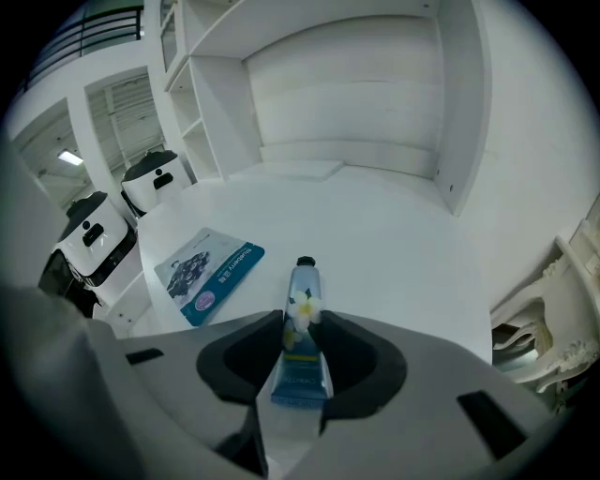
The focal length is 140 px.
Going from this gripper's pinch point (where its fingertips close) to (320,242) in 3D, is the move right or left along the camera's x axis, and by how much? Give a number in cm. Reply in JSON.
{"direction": "right", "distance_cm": 3.1}

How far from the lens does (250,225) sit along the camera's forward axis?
0.726 ft

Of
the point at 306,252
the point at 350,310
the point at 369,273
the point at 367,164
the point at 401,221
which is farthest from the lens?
the point at 367,164

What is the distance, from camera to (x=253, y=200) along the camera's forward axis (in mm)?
297

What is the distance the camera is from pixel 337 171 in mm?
393

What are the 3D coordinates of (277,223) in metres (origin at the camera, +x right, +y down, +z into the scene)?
(-0.036, -0.028, 0.217)

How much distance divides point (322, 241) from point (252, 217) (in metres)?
0.13

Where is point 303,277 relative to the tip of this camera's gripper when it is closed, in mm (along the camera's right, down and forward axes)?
(9, -22, 12)

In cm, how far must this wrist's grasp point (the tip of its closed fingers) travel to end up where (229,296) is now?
7.0

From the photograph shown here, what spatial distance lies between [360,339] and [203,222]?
31.2cm

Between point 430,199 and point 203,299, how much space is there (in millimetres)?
426

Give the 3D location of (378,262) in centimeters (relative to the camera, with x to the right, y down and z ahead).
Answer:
(8.4, 2.2, 14.2)

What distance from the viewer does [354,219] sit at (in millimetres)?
204

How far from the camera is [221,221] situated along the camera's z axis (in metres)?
0.24

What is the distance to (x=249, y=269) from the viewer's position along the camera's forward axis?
153mm

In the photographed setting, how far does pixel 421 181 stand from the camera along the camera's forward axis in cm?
30.9

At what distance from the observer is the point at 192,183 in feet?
3.65

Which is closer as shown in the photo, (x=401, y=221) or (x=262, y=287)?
(x=262, y=287)

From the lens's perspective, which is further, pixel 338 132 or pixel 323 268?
pixel 338 132

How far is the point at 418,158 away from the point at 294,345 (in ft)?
1.70

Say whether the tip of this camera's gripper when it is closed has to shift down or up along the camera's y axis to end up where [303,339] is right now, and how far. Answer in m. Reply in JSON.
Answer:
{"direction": "down", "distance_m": 0.022}

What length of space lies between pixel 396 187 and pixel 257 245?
0.33 meters

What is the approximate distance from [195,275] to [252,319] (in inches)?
4.46

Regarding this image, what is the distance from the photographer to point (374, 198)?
0.25 metres

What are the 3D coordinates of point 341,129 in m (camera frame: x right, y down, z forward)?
(0.133, -0.366, 0.384)

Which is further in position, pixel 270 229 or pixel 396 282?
pixel 270 229

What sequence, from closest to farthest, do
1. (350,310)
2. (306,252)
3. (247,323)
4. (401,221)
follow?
(247,323) < (350,310) < (306,252) < (401,221)
